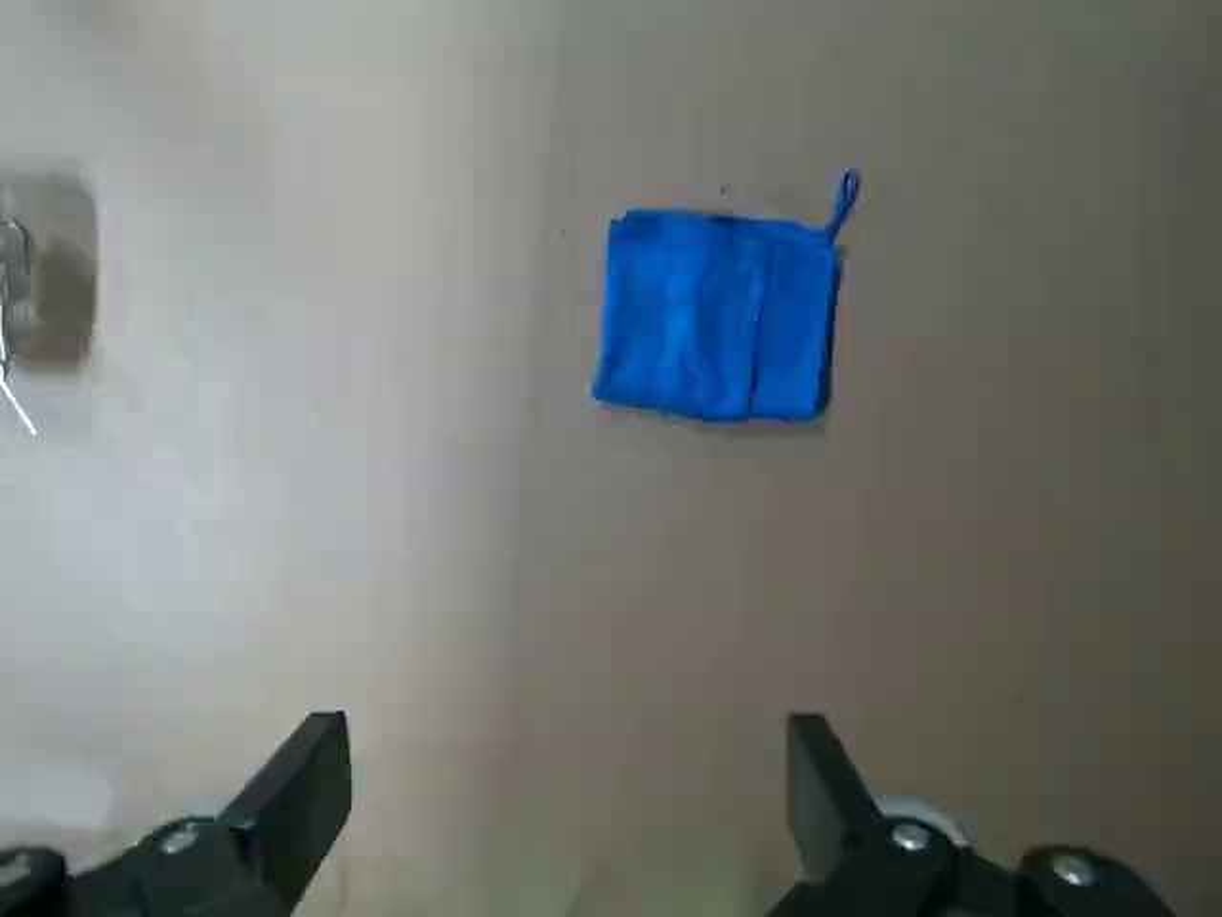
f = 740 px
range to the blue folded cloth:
55.9cm
